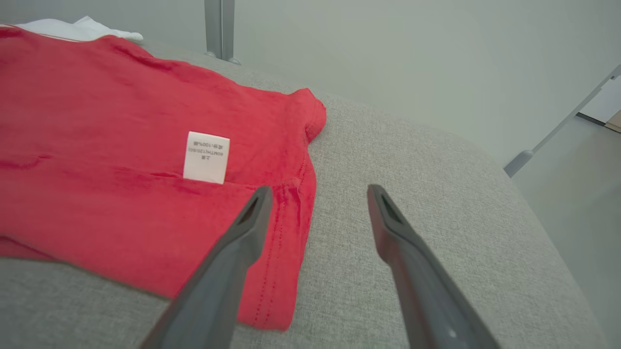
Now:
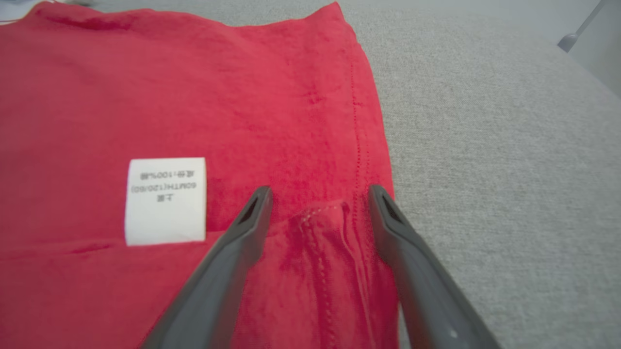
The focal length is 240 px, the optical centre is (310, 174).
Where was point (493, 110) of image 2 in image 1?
[434, 230]
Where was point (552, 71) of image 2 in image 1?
[490, 199]
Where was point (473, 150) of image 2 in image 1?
hidden
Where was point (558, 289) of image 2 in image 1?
out of view
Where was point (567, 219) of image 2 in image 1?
hidden
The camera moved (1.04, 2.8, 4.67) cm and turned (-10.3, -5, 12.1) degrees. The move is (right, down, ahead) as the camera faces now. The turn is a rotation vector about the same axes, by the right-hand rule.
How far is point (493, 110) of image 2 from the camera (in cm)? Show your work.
Same point in image 1: (434, 230)
Lens distortion: small
With the camera's turn undone = (434, 230) rotated by (10.3, 5, -12.1) degrees = (464, 158)
Shift in y = 158 - 110 = 48 px
Pixels from centre = 158 - 174 = -16 px
Depth = (focal length × move down - pixels from centre × move ahead) / shift = (240 × 2.8 - (-16) × 4.67) / 48 = (672 - (-74.72)) / 48 = 746.72 / 48 = 15.6 cm
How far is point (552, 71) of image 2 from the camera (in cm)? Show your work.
Same point in image 1: (490, 199)
Lens distortion: too large to triangulate
Estimated depth ≈ 20.1 cm
